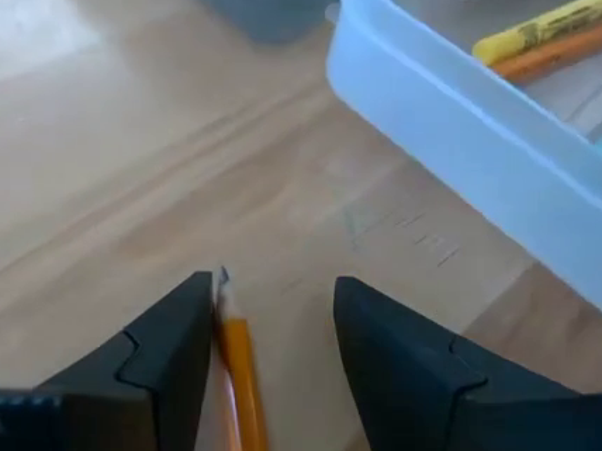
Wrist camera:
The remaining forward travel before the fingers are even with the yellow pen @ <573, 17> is 7.4 cm.
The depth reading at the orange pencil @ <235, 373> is 10.9 cm.
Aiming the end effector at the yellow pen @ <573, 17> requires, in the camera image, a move up.
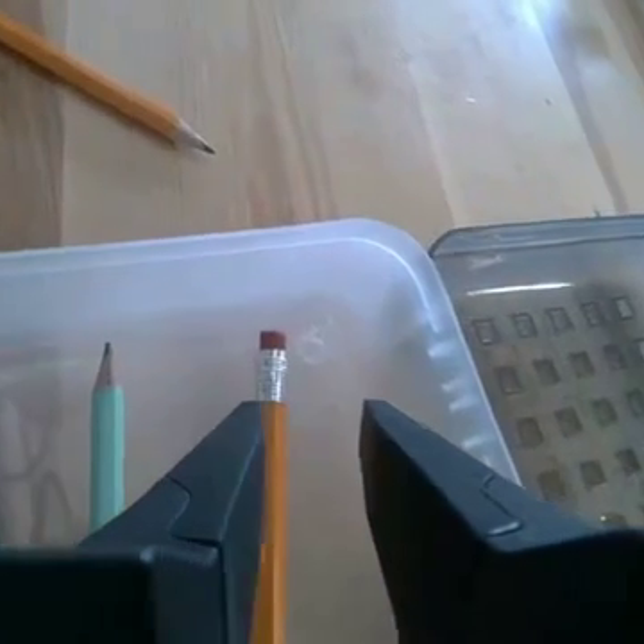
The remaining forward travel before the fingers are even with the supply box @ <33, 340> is 3.5 cm.
